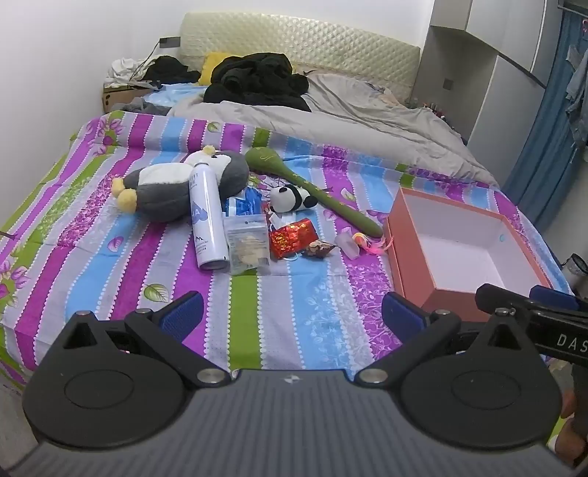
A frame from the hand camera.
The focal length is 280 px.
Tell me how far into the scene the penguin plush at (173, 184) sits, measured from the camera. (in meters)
0.503 m

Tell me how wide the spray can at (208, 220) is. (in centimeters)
5.8 cm

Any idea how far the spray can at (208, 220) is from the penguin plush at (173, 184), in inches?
4.5 in

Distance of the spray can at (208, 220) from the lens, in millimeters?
479 mm

